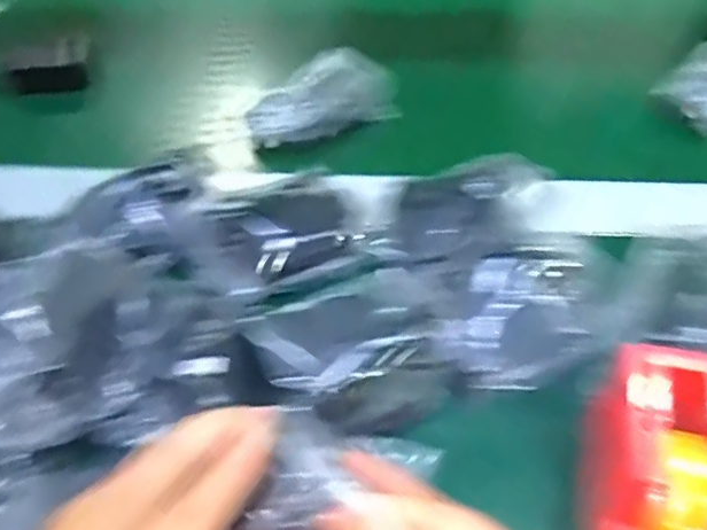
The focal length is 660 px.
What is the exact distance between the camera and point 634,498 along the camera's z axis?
0.963ft

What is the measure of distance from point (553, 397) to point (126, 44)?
74.6 centimetres

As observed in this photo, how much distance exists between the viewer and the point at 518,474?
36.0 centimetres

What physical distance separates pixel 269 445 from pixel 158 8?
30.60 inches

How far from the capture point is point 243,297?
387mm

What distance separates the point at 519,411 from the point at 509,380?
0.067ft

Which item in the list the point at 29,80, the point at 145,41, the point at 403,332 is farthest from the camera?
the point at 145,41

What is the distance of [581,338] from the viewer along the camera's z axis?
0.362 metres

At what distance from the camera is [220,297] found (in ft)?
1.263

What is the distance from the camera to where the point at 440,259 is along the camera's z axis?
0.401 metres

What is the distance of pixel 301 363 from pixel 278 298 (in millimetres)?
46

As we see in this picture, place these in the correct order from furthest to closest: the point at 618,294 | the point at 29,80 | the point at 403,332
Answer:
the point at 29,80, the point at 618,294, the point at 403,332

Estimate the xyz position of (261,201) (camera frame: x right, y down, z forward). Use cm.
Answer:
(-6.0, -4.1, 42.8)

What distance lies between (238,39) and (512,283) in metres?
0.673

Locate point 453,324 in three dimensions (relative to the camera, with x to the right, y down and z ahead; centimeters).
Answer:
(5.5, 3.3, 36.3)

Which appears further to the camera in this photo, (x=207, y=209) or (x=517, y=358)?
(x=207, y=209)

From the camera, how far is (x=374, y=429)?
1.157 ft

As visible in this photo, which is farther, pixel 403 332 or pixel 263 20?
pixel 263 20

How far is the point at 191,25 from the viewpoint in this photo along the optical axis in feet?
2.923

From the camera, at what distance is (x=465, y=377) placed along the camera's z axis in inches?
14.00

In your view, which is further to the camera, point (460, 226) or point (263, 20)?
point (263, 20)

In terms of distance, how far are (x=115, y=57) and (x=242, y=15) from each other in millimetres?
178

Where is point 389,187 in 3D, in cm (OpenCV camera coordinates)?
(2.4, -5.2, 44.6)
